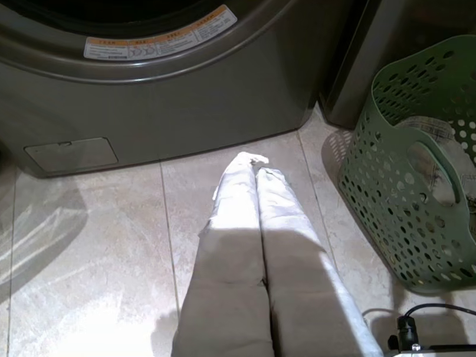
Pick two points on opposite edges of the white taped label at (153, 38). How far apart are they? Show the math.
Real size ≈ 23.8 cm
Edge pixels: (84, 56), (236, 19)
Apparent size = √((236 − 84)² + (56 − 19)²) = 156 px
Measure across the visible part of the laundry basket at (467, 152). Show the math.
Real size ≈ 41.0 cm
Edge pixels: (467, 35), (467, 287)
Apparent size = 287 − 35 = 252 px
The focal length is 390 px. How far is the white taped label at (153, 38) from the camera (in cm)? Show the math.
Distance from the camera = focal length × real size ÷ apparent size = 390 × 23.8 ÷ 156 = 59.5 cm
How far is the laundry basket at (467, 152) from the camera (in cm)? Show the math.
Distance from the camera = focal length × real size ÷ apparent size = 390 × 41.0 ÷ 252 = 63.5 cm
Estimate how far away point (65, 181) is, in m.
0.854
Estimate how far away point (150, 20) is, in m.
0.563
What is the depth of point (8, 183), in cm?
84.9
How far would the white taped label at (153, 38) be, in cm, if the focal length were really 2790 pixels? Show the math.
Distance from the camera = focal length × real size ÷ apparent size = 2790 × 23.8 ÷ 156 = 425.7 cm
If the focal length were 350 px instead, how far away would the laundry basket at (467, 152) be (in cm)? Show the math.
Distance from the camera = focal length × real size ÷ apparent size = 350 × 41.0 ÷ 252 = 56.9 cm
